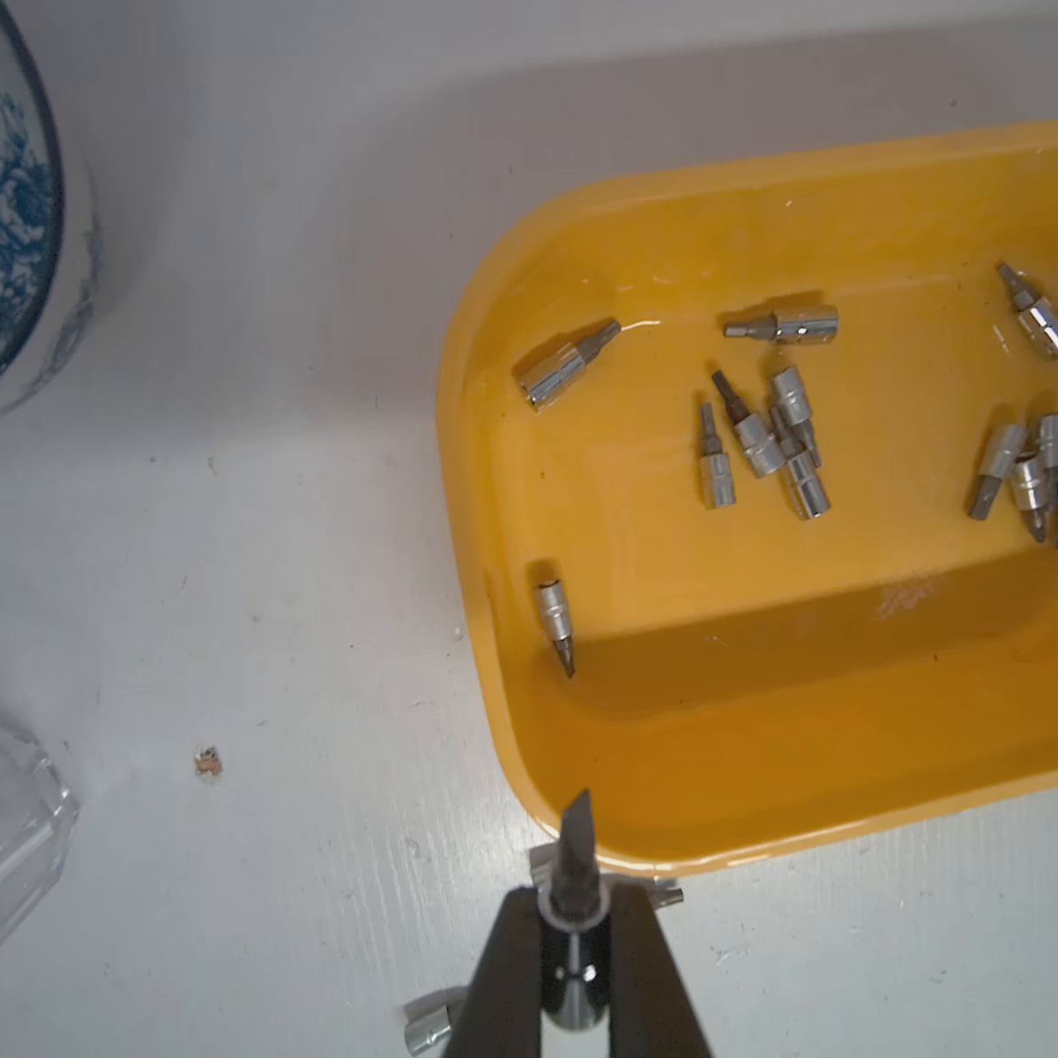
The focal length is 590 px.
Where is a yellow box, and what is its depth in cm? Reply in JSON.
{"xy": [875, 666], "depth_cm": 22.3}
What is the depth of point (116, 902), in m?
0.207
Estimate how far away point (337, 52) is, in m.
0.180
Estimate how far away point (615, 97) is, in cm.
19.2
